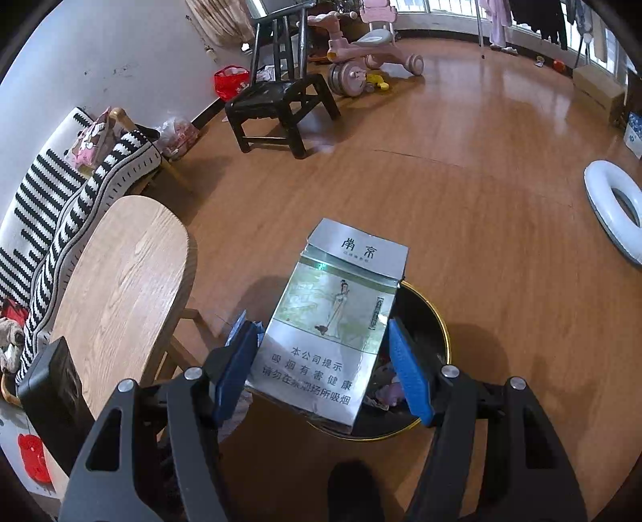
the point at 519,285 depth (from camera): 49.1 centimetres
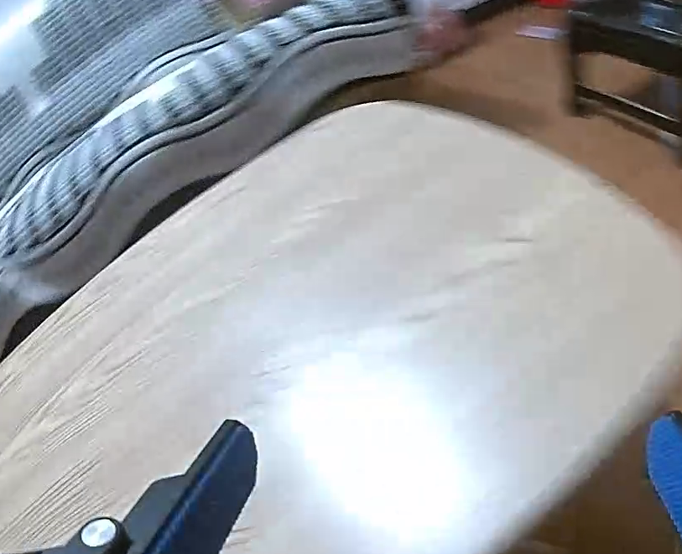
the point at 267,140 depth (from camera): 103.0 centimetres
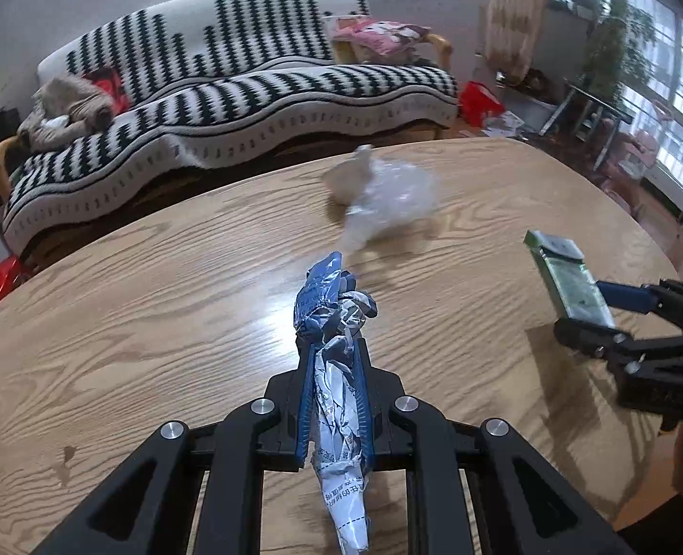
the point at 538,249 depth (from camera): 17.3 centimetres
